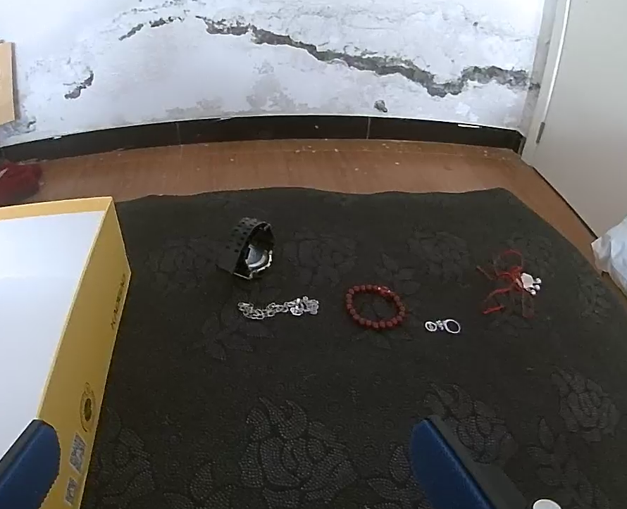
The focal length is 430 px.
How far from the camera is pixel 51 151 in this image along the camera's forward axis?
1.546m

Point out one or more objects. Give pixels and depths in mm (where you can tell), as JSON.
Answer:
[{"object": "silver chain bracelet", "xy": [277, 309]}, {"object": "black watch", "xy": [252, 249], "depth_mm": 486}, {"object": "red bead bracelet", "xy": [375, 305]}, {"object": "black patterned table cover", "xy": [300, 476], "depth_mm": 314}, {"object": "white charm", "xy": [530, 282], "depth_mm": 527}]

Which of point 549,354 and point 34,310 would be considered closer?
point 34,310

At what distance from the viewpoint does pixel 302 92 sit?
1.655m

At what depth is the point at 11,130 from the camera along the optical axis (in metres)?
1.437

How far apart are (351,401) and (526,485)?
189 mm

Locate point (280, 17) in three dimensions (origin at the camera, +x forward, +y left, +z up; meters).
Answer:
(1.450, 0.086, 0.890)

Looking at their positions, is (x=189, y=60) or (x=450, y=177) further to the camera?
(x=450, y=177)

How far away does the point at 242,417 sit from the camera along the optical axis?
1.148 feet

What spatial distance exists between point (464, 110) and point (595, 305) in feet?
4.979

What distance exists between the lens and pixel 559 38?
4.901 feet

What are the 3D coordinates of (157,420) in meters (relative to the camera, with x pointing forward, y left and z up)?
(0.335, 0.132, -0.143)

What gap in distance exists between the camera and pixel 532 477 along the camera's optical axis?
323mm

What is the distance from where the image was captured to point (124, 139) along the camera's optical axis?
1602mm

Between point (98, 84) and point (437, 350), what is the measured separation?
157.9 cm

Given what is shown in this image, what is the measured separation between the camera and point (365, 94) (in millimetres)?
1707

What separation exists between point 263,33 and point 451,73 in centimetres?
81.1

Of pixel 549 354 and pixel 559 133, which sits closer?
pixel 549 354
